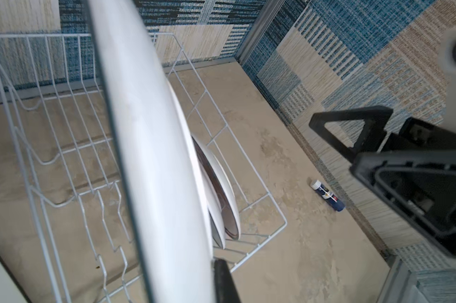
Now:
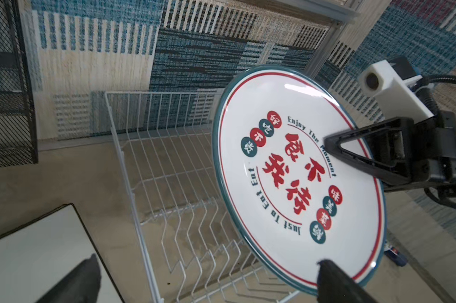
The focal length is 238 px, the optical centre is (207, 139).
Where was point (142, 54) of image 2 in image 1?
out of view
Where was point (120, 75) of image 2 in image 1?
[8, 10]
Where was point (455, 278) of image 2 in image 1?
[381, 216]
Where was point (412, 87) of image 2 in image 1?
moved
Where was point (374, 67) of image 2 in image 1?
moved
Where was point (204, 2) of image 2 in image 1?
out of view
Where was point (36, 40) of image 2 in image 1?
out of view
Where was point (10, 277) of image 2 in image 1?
out of view
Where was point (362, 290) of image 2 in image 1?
on the gripper
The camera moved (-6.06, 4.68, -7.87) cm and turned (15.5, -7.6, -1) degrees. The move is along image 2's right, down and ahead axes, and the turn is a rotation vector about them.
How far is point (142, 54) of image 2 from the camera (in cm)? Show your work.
In image 1: out of view, so can't triangulate
Depth: about 51.2 cm
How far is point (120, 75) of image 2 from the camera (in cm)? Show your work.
In image 1: (8, 10)
Lens distortion: small, but non-square pixels can throw off triangulation
Depth: about 51.8 cm
